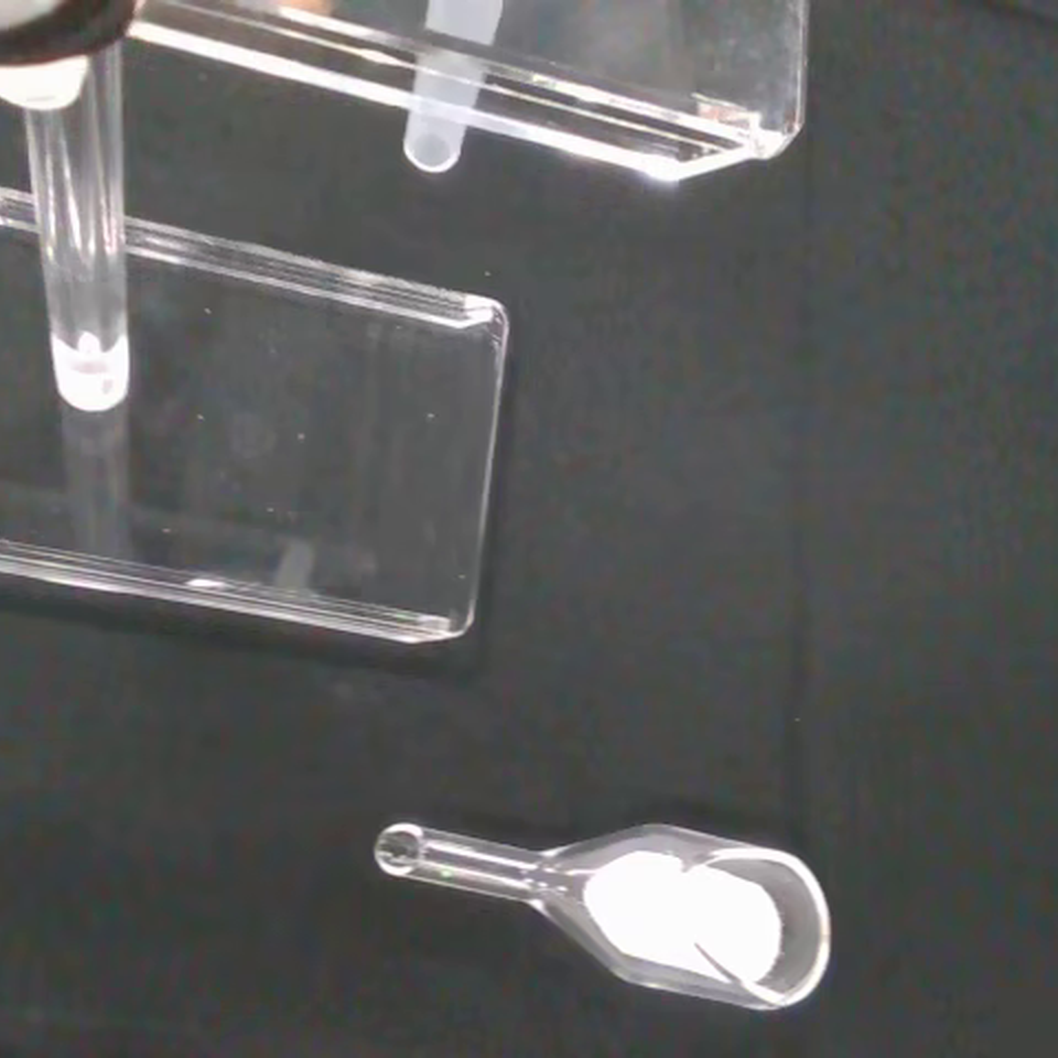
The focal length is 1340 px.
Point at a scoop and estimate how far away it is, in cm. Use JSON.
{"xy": [682, 918], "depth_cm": 31.3}
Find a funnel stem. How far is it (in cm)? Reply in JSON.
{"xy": [439, 115], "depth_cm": 17.0}
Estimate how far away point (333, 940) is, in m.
0.299
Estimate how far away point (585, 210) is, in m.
0.386
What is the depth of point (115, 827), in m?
0.295
